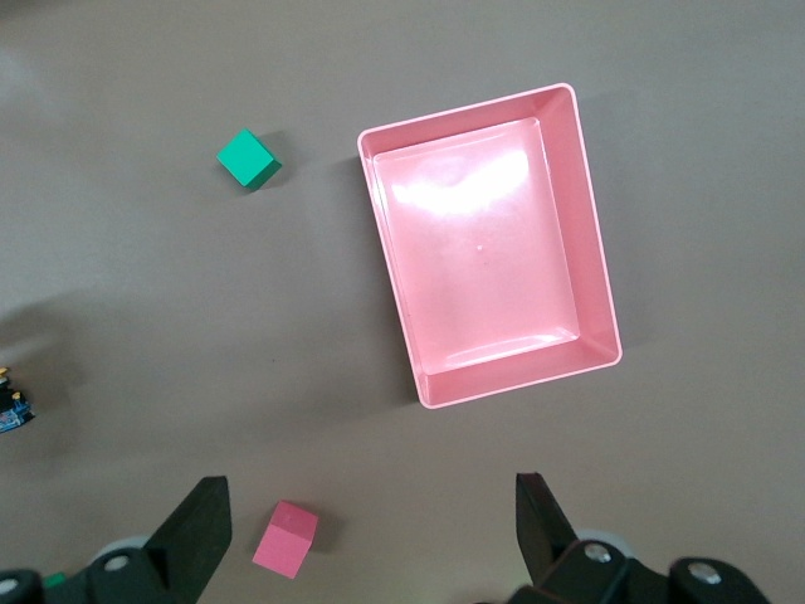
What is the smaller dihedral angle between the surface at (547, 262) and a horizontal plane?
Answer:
Approximately 1 degree
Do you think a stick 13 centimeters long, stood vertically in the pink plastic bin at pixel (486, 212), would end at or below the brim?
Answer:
No
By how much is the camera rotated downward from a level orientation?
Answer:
Approximately 82 degrees
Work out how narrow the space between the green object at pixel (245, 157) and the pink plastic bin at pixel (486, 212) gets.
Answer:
Approximately 10 centimeters
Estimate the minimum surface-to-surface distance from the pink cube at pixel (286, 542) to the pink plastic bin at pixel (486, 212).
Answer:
Approximately 24 centimeters
